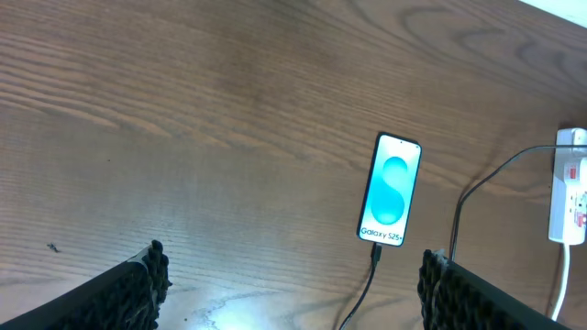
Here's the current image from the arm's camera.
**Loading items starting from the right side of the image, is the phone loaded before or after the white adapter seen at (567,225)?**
after

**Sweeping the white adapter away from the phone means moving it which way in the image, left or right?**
right

